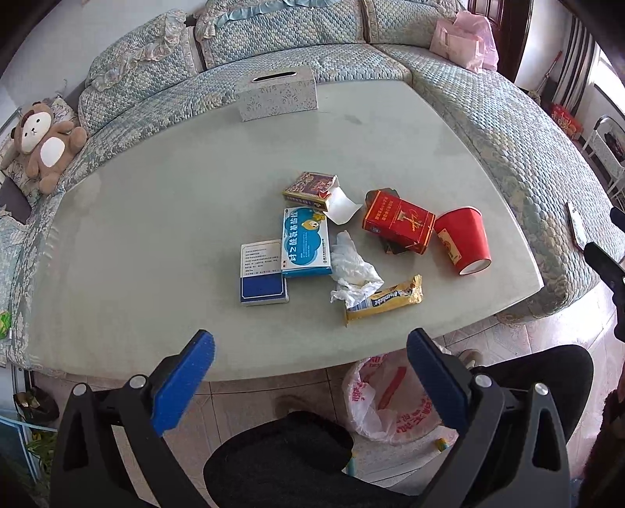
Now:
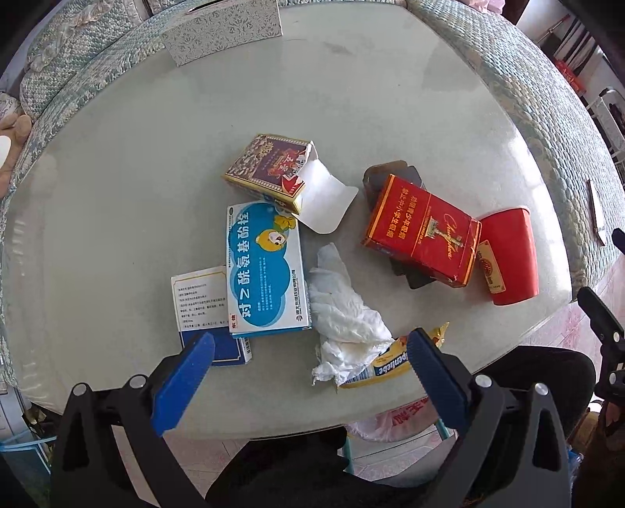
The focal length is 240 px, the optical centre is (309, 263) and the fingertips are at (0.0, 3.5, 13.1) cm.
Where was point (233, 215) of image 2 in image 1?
[287, 213]
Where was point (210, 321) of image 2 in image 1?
[265, 270]
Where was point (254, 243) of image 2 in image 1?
[300, 226]
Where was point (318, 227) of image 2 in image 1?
[337, 221]
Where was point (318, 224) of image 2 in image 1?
[337, 219]
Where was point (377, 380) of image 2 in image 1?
[374, 310]
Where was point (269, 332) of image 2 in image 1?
[306, 269]
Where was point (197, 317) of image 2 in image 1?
[256, 268]
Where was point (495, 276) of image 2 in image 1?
[453, 250]
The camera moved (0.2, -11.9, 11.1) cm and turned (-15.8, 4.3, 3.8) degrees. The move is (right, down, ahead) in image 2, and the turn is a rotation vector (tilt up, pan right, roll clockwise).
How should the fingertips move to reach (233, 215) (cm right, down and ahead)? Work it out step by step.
Same point in image 1: (287, 213)
Lens distortion: small
With the camera's turn undone = (287, 213) rotated by (15.8, -4.3, -3.8) degrees = (259, 139)
Disparity in y = 139 - 215 = -76 px
Pixels from centre = 139 - 263 = -124 px
Depth = (focal length * move down - pixels from centre * move ahead) / disparity = (240 * (-11.9) - (-124) * 11.1) / (-76) = (-2856 - (-1376.4)) / (-76) = -1479.6 / (-76) = 19.5 cm
Right of the camera: about -6.5 cm
Down from the camera: about -4.1 cm
From the fingertips = (right, down, depth) - fingertips = (-6.5, -4.1, 19.5) - (0.0, 3.5, 13.1) = (-6.5, -7.6, 6.4) cm
Is that point where the fingertips would close? no
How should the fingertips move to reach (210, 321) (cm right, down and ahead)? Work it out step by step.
Same point in image 1: (265, 270)
Lens distortion: small
With the camera's turn undone = (265, 270) rotated by (15.8, -4.3, -3.8) degrees = (243, 206)
Disparity in y = 206 - 321 = -115 px
Pixels from centre = 206 - 263 = -57 px
Depth = (focal length * move down - pixels from centre * move ahead) / disparity = (240 * (-11.9) - (-57) * 11.1) / (-115) = (-2856 - (-632.7)) / (-115) = -2223.3 / (-115) = 19.3 cm
Right of the camera: about -8.7 cm
Down from the camera: about 5.2 cm
From the fingertips = (right, down, depth) - fingertips = (-8.7, 5.2, 19.3) - (0.0, 3.5, 13.1) = (-8.7, 1.7, 6.2) cm
Is that point where the fingertips would close? no
